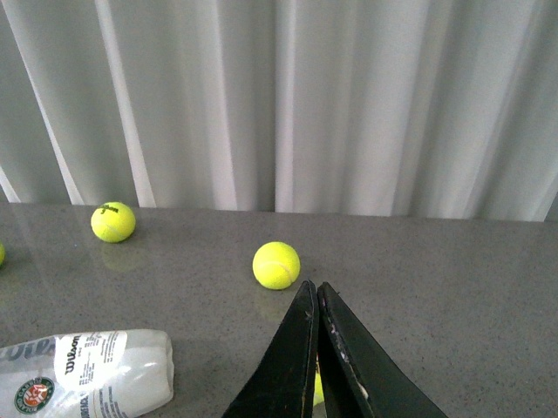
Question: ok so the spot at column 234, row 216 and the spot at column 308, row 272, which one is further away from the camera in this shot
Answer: spot at column 234, row 216

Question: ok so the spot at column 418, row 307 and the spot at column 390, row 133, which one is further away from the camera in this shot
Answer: spot at column 390, row 133

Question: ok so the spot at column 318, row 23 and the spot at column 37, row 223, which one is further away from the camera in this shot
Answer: spot at column 37, row 223

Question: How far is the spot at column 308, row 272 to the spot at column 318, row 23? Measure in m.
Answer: 0.381

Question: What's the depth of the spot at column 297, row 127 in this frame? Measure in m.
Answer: 0.601

